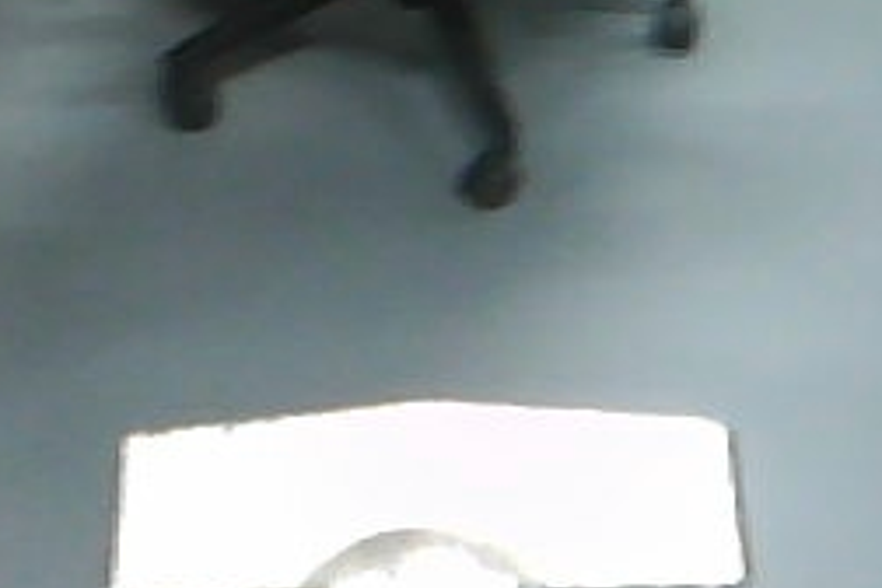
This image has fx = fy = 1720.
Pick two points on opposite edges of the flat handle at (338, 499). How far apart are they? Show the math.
Real span ~ 5.3 cm
Endpoints: (115, 503), (735, 492)
Span in pixels = sqrt((735 - 115)**2 + (503 - 492)**2) = 620 px
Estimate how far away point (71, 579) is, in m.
1.394
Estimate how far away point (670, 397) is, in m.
1.579
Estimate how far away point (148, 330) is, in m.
1.607
